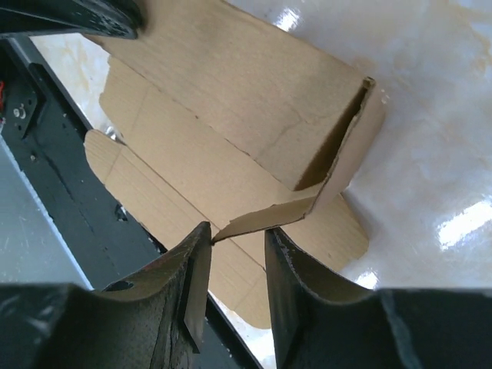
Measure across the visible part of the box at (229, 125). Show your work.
True span ≈ 18.1 cm
Edges: (139, 38), (362, 254)
Apparent span = √((362 − 139)² + (254 − 38)²) = 310 px
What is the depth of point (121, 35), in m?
0.143
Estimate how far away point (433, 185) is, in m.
0.172
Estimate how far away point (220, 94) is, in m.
0.130
